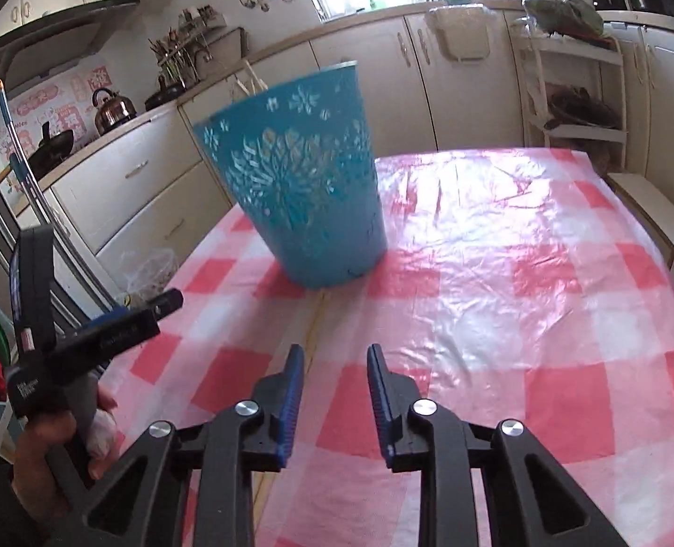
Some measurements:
The spot at pixel 376,202 lies at roughly 0.219 m from the camera.
From the viewpoint of this photo, the spot at pixel 478,285 is 0.188 m away.
The distance from the camera to the spot at pixel 279,206 comes out to 0.182 m.
The offset in depth of the spot at pixel 267,480 relative to the spot at pixel 412,389 is 0.037 m.
From the camera's viewpoint, the farther of the spot at pixel 388,77 and the spot at pixel 537,243 is the spot at pixel 388,77.
